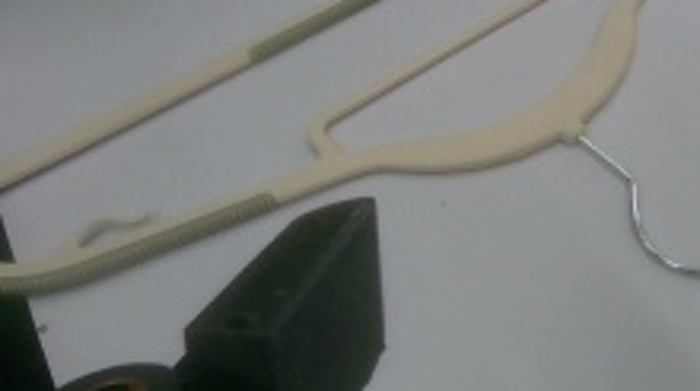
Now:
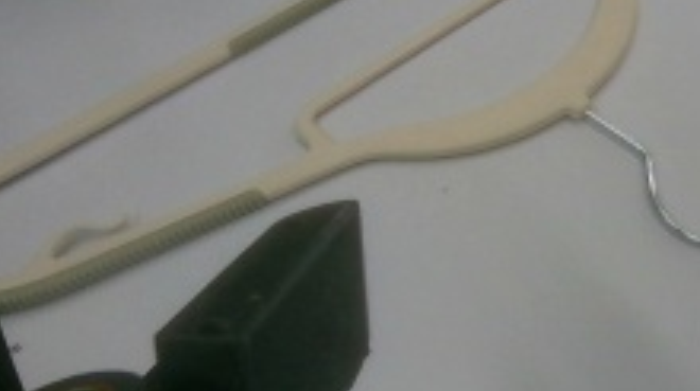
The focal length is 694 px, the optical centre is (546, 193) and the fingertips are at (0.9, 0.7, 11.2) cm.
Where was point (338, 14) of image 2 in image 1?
[354, 27]
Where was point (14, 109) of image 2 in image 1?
[47, 102]
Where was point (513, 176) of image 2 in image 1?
[508, 194]
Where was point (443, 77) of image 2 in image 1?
[448, 95]
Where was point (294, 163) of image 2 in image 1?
[304, 170]
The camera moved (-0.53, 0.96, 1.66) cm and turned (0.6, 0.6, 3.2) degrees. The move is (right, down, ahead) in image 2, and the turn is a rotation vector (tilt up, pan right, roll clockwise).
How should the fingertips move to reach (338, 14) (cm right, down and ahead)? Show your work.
Match in image 1: (354, 27)
Lens distortion: small
Corrected for the turn = (354, 27) rotated by (-0.6, -0.6, -3.2) degrees = (338, 45)
Parallax in y = 45 - 14 = 31 px
Pixels from centre = 45 - 193 = -148 px
Depth = (focal length * move down - pixels from centre * move ahead) / parallax = (694 * 0.96 - (-148) * 1.66) / 31 = (666.24 - (-245.68)) / 31 = 911.92 / 31 = 29.4 cm
Right of the camera = (x - centre x) * depth / focal length = (338 - 546) * 29.4 / 694 = -8.8 cm
Down from the camera = (y - centre y) * depth / focal length = (14 - 193) * 29.4 / 694 = -7.6 cm
From the fingertips = (right, down, depth) - fingertips = (-8.8, -7.6, 29.4) - (0.9, 0.7, 11.2) = (-9.7, -8.3, 18.2) cm
Between the fingers? no
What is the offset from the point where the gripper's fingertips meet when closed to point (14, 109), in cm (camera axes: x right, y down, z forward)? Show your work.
Match in image 1: (47, 102)
Lens distortion: small
Corrected for the turn = (47, 102) rotated by (-0.6, -0.6, -3.2) degrees = (32, 137)
Parallax in y = 137 - 109 = 28 px
Pixels from centre = 137 - 193 = -56 px
Depth = (focal length * move down - pixels from centre * move ahead) / parallax = (694 * 0.96 - (-56) * 1.66) / 28 = (666.24 - (-92.96)) / 28 = 759.2 / 28 = 27.1 cm
Right of the camera ~ -21.0 cm
Down from the camera ~ -3.3 cm
From the fingertips = (right, down, depth) - fingertips = (-21.0, -3.3, 27.1) - (0.9, 0.7, 11.2) = (-21.9, -4.0, 15.9) cm
Between the fingers? no
